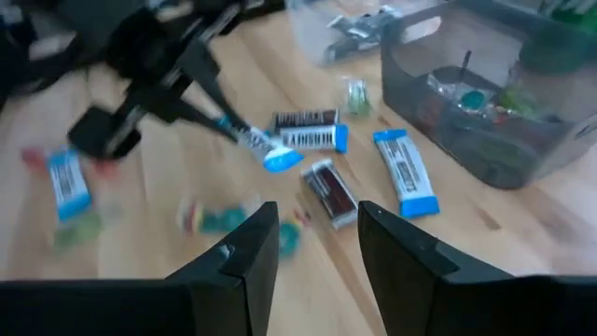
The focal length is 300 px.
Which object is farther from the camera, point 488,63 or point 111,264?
point 488,63

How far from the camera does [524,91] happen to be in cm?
31.0

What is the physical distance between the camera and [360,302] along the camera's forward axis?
21.1cm

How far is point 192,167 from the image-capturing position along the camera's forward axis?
32.1 cm

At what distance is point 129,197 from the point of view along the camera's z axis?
0.991ft

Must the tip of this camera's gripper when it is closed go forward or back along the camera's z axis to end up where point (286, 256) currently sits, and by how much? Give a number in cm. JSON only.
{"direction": "forward", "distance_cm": 13.1}

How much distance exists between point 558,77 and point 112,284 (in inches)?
16.43

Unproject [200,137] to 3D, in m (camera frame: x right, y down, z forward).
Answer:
(-0.112, -0.032, 0.353)

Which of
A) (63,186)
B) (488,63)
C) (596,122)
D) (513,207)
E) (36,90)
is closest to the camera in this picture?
(596,122)

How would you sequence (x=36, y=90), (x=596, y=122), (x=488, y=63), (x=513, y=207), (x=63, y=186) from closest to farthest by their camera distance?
(x=596, y=122)
(x=513, y=207)
(x=63, y=186)
(x=488, y=63)
(x=36, y=90)

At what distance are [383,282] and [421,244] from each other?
19 millimetres

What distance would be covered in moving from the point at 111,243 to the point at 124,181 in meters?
0.07

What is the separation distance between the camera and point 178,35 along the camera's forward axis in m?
0.25

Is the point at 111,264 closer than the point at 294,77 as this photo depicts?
Yes

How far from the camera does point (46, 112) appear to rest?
1.413 feet

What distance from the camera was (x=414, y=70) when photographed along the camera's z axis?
0.36 metres

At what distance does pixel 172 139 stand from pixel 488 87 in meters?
0.37

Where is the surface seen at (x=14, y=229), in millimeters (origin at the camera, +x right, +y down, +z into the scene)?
(-273, 62, 291)

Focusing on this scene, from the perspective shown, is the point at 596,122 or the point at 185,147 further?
the point at 185,147

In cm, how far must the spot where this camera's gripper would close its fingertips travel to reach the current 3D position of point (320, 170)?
18.0

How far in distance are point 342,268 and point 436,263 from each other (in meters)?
0.17

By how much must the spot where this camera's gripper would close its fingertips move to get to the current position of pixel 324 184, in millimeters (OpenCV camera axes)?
(14, -1, 165)

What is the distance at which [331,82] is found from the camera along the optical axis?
0.40 m

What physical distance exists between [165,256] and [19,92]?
17.68 inches

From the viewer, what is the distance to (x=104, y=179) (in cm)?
32.3

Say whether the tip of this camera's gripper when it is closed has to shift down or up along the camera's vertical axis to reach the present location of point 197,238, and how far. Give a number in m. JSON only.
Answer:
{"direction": "down", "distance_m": 0.045}

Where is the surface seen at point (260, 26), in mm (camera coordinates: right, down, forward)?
(-65, -248, 543)
